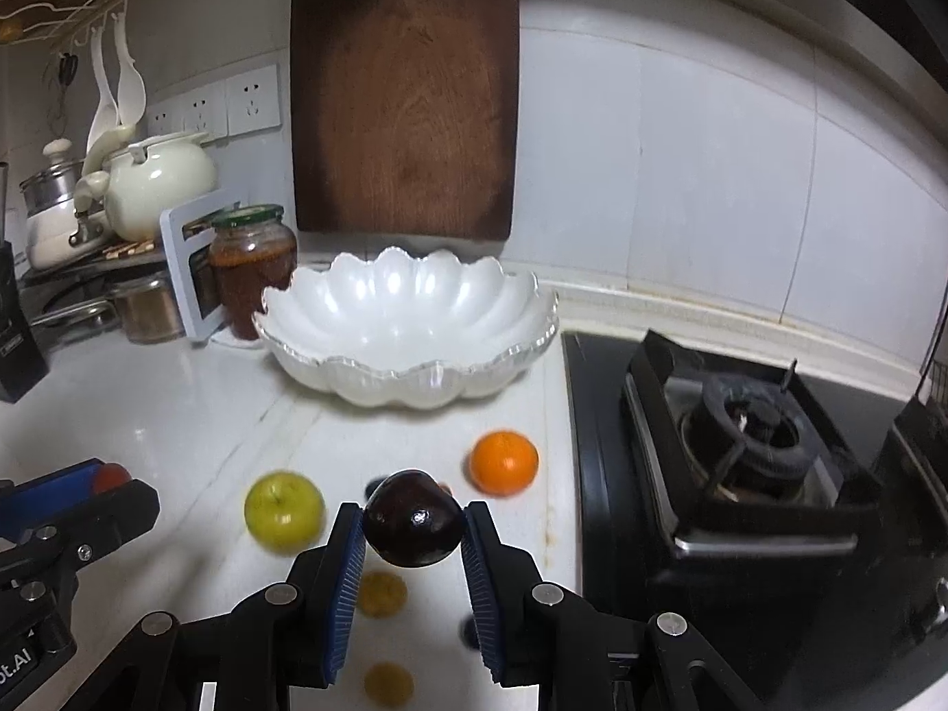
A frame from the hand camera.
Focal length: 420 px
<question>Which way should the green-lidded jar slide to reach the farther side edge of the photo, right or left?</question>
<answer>right</answer>
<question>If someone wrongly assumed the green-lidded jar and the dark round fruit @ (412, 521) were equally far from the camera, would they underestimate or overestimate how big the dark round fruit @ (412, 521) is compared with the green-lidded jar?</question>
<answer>overestimate</answer>
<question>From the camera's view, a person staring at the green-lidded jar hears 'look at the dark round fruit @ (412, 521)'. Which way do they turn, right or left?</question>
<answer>right</answer>
